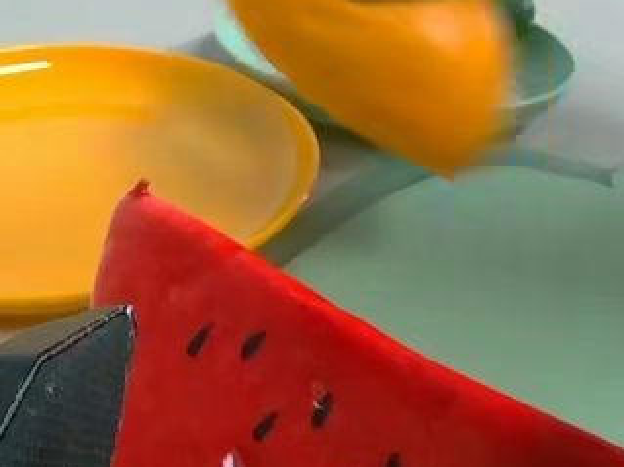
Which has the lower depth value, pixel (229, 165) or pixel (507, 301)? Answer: pixel (507, 301)
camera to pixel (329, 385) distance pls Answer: 5.2 in
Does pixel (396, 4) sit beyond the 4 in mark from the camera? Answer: yes
